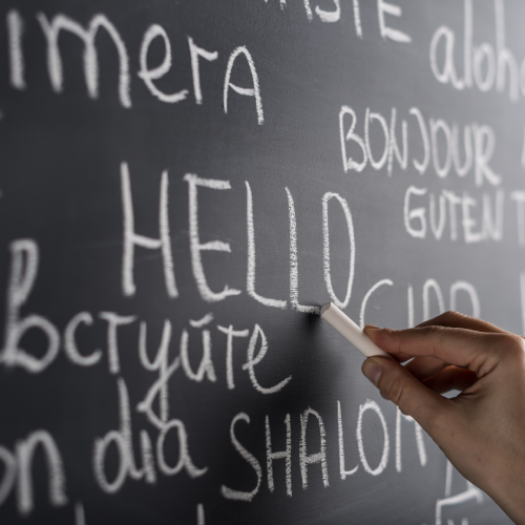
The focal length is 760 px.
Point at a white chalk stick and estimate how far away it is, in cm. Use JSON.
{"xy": [351, 331], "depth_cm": 40.4}
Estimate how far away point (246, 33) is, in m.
0.397
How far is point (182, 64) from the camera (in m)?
0.377
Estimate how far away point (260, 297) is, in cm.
39.7
